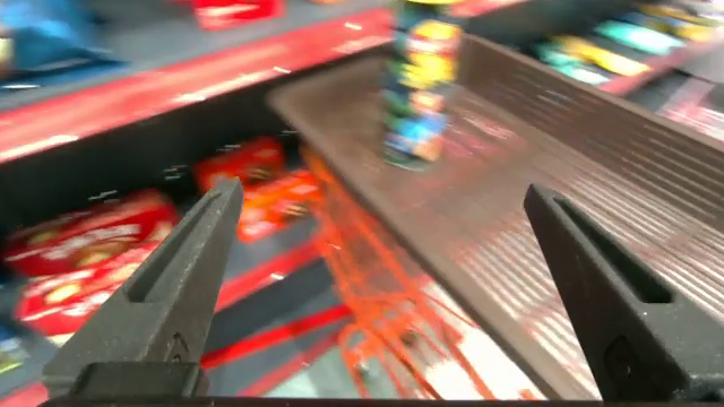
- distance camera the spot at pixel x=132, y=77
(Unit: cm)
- 39.9 centimetres.
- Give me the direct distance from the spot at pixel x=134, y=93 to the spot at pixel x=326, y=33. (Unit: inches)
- 9.5 inches.
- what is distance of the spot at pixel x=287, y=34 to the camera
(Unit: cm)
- 45.9 centimetres.
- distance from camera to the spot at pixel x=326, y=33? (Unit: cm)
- 48.4 centimetres.
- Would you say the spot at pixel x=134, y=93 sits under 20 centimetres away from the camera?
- No.
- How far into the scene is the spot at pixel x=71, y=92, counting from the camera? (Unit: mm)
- 381 millimetres.
